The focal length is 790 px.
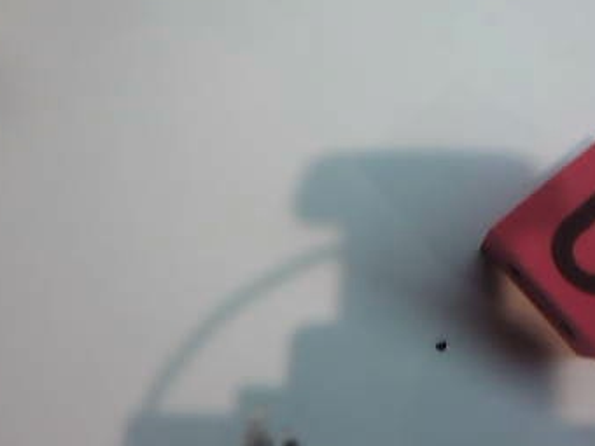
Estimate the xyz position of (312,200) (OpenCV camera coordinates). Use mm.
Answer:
(6, -8, 298)

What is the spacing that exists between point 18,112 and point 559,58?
0.212m

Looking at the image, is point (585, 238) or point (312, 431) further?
point (312, 431)

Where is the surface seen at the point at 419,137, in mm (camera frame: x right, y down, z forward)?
(46, -32, 295)

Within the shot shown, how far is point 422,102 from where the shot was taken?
0.972ft

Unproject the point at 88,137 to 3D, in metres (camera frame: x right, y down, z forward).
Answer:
(-0.082, -0.034, 0.316)

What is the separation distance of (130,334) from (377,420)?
0.095 meters

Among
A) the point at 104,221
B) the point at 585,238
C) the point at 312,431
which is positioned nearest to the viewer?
the point at 585,238

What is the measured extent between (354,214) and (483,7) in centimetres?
9.5

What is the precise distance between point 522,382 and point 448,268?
0.150 ft

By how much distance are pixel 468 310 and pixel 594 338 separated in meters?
0.061

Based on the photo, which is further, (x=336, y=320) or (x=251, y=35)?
(x=251, y=35)

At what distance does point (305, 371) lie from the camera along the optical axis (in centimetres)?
28.9

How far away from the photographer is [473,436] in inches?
10.87

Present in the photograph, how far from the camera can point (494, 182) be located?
287mm

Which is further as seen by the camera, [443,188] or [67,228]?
[67,228]

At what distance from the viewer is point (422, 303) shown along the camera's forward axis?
0.285 meters

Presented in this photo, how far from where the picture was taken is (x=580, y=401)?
10.71 inches

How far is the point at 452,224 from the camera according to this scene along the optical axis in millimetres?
288

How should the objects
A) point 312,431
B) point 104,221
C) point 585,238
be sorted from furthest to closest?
point 104,221 > point 312,431 > point 585,238

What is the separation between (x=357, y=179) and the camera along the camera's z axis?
296 mm

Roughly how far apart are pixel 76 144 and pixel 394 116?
0.125m

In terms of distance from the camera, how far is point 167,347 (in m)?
0.298
